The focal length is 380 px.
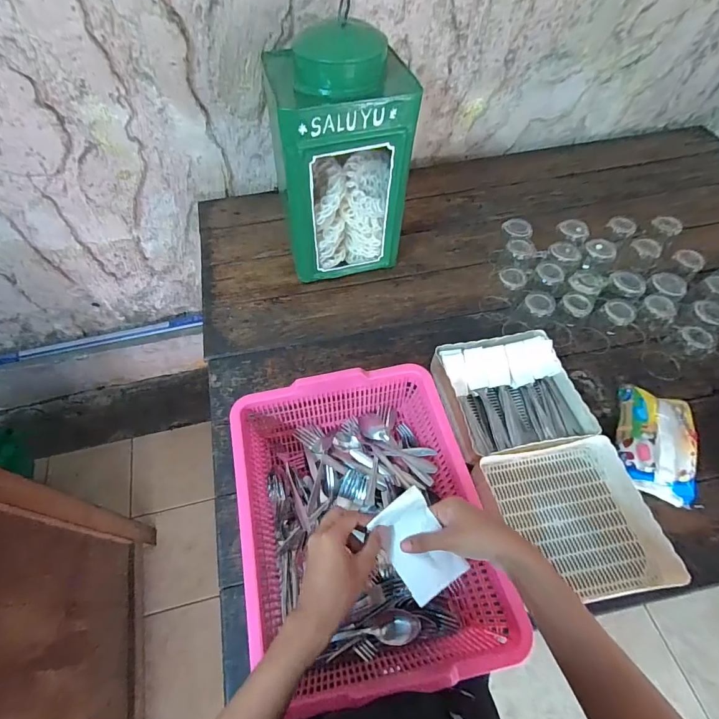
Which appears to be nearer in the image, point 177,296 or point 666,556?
point 666,556

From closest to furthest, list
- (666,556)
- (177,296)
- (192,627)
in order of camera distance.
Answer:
(666,556) < (192,627) < (177,296)

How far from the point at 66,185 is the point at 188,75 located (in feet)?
1.382

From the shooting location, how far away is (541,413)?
2.263 feet

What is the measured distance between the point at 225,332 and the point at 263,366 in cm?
11.8

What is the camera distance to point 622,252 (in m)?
0.849

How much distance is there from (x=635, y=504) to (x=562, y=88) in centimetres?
103.6

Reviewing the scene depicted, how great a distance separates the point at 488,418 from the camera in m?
0.683

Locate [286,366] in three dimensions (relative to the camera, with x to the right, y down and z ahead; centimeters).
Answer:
(-14.6, 1.6, 73.3)

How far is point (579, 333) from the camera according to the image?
804 mm

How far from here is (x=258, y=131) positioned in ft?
3.161

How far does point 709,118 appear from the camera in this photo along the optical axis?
126.3 cm

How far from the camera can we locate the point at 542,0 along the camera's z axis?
891 millimetres

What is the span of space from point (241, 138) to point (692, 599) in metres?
1.747

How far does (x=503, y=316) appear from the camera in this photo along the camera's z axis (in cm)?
81.9

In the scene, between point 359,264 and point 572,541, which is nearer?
point 572,541

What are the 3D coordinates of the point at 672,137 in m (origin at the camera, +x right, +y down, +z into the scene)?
(0.871, -0.619, 1.202)

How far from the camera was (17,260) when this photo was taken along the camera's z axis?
1.042 meters

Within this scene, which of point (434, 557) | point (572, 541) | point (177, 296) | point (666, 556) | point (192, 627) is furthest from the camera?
point (177, 296)

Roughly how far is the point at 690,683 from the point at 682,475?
2.902ft

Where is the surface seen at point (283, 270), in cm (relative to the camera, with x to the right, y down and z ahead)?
(-18.4, -20.2, 88.9)

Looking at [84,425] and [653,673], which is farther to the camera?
[84,425]

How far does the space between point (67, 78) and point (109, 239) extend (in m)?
0.412
